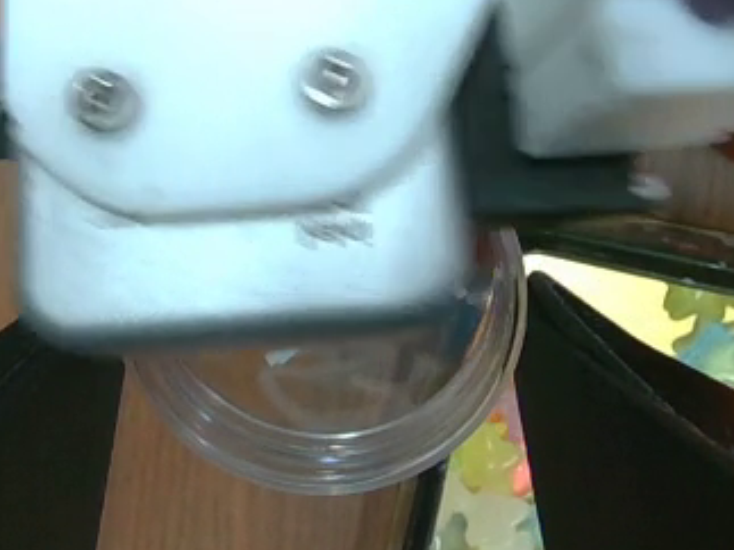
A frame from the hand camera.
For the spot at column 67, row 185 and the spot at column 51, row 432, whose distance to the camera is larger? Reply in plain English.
Comparing the spot at column 51, row 432 and the spot at column 67, row 185, the more distant object is the spot at column 51, row 432.
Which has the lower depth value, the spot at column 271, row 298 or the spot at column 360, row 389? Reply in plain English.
Looking at the spot at column 271, row 298 and the spot at column 360, row 389, the camera sits closer to the spot at column 271, row 298.
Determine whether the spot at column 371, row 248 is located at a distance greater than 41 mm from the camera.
yep
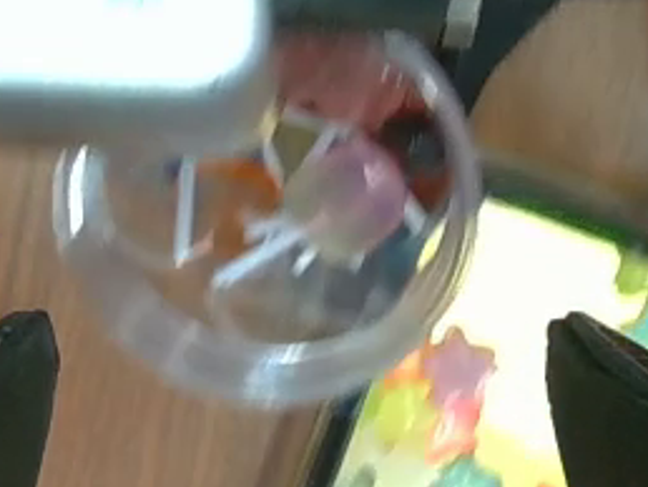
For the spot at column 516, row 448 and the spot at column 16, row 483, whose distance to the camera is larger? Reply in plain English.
Comparing the spot at column 16, row 483 and the spot at column 516, row 448, the more distant object is the spot at column 516, row 448.
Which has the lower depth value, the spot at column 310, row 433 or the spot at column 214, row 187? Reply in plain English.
Looking at the spot at column 310, row 433 and the spot at column 214, row 187, the camera sits closer to the spot at column 214, row 187.
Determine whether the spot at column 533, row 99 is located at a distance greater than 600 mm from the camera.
nope
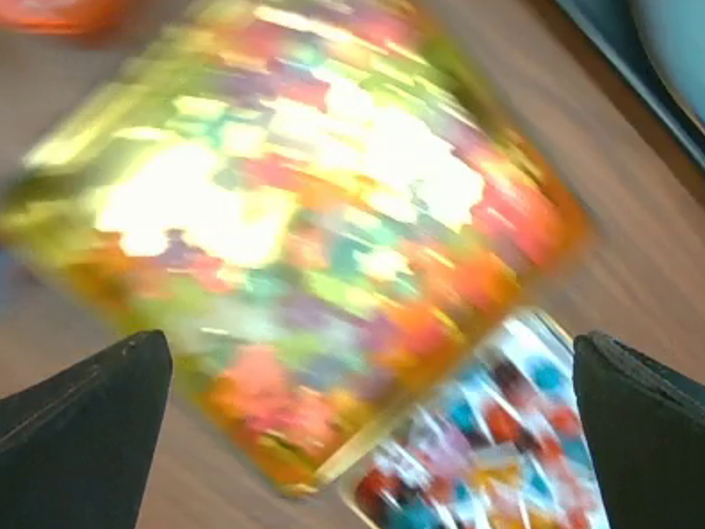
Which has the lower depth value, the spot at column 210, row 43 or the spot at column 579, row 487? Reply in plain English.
Looking at the spot at column 210, row 43 and the spot at column 579, row 487, the camera sits closer to the spot at column 210, row 43.
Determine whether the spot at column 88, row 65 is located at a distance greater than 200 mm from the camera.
yep
